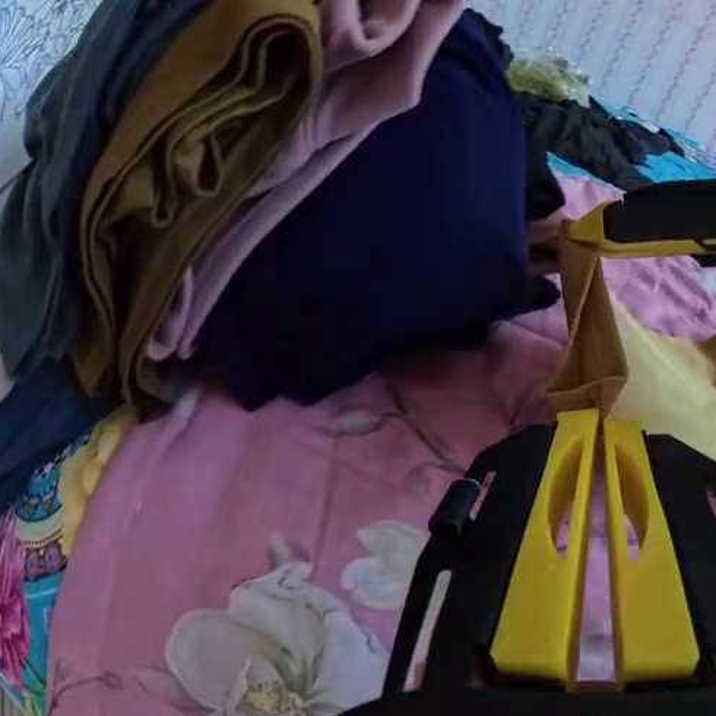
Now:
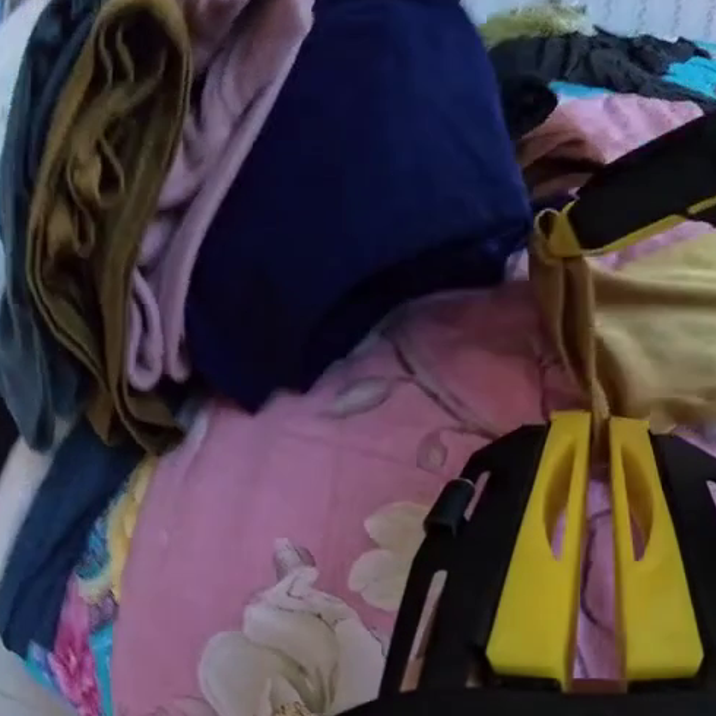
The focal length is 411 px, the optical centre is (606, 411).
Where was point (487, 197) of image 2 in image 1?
[500, 282]
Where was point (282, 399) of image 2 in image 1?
[282, 406]
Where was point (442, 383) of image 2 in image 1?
[427, 424]
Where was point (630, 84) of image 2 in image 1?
[609, 170]
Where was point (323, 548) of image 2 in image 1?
[317, 548]
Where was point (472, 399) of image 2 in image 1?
[454, 442]
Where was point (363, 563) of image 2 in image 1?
[355, 567]
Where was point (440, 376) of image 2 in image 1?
[426, 418]
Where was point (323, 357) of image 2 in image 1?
[334, 380]
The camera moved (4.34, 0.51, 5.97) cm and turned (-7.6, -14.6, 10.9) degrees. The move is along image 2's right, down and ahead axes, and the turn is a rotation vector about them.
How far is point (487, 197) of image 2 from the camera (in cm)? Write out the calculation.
In image 1: (500, 282)
Lens distortion: too large to triangulate
Depth ≈ 20.7 cm
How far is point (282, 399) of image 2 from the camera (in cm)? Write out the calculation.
In image 1: (282, 406)
Lens distortion: too large to triangulate
Depth ≈ 19.7 cm
